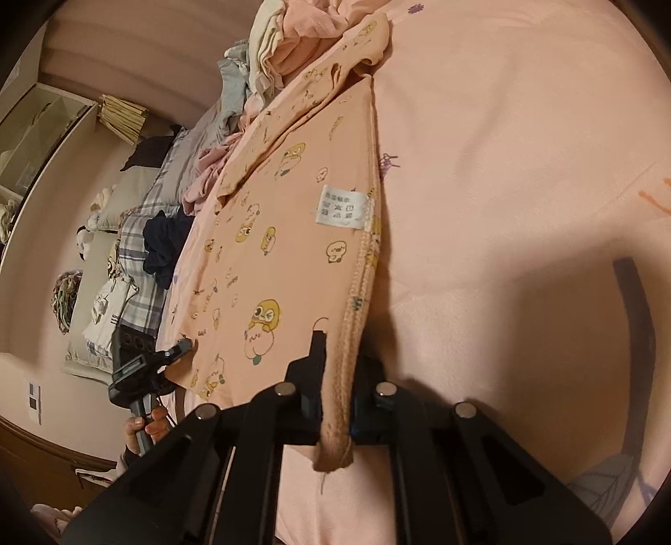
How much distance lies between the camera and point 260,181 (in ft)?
0.958

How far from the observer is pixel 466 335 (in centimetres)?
7.7

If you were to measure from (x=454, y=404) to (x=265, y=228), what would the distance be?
202 millimetres

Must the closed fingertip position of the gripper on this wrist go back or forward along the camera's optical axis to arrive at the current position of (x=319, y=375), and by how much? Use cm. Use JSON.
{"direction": "back", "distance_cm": 4.2}

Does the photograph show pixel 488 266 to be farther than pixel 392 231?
No

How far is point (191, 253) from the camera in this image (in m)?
0.538

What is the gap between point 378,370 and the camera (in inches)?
3.59

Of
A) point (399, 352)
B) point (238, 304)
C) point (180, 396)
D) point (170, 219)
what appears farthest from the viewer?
point (170, 219)

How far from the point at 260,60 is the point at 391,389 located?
0.562 metres

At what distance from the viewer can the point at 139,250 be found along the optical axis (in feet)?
2.578

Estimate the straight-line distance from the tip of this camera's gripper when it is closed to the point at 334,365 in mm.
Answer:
41

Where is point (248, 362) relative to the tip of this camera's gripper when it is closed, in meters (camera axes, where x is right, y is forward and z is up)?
(-0.065, 0.042, -0.027)

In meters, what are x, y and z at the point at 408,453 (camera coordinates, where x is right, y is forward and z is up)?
(0.018, 0.052, -0.045)

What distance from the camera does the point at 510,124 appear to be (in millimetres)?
80

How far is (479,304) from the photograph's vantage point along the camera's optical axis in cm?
7.7

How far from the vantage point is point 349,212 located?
13.7cm

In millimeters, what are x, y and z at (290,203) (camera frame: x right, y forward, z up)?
(-37, 200, 57)

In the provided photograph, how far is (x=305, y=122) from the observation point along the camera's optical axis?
0.829 ft

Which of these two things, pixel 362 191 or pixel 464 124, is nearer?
pixel 464 124

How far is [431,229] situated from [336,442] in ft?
0.287

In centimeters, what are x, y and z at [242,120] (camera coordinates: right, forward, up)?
(-24.9, 55.6, 40.5)

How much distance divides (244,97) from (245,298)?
0.585 m

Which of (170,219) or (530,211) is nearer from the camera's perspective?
(530,211)

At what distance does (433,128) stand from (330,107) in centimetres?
14.8

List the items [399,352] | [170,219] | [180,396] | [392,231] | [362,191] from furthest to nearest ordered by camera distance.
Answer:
[170,219] → [180,396] → [362,191] → [392,231] → [399,352]

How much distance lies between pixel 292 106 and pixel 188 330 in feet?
1.170

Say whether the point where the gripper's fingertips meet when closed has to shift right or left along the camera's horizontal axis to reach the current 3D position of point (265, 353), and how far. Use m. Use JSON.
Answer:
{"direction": "left", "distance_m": 0.048}
